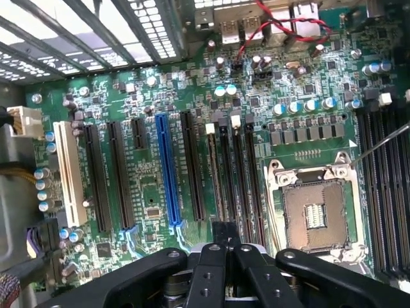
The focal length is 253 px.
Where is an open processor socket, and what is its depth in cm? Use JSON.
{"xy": [314, 214], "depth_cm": 21.0}
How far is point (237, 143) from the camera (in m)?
0.206
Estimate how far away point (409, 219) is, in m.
0.207
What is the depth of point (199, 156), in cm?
21.3
